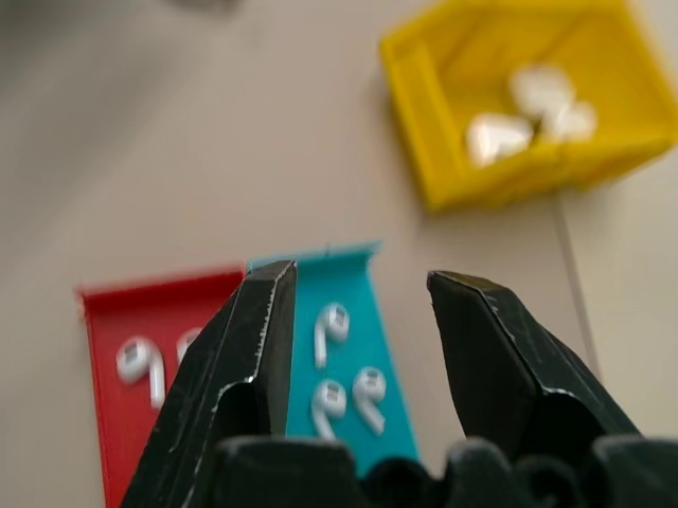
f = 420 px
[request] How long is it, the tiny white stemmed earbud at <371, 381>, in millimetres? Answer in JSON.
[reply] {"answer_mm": 29}
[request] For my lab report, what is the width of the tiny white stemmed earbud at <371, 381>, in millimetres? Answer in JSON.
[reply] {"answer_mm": 14}
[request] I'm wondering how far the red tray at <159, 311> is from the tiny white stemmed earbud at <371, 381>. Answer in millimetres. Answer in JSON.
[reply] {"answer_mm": 114}
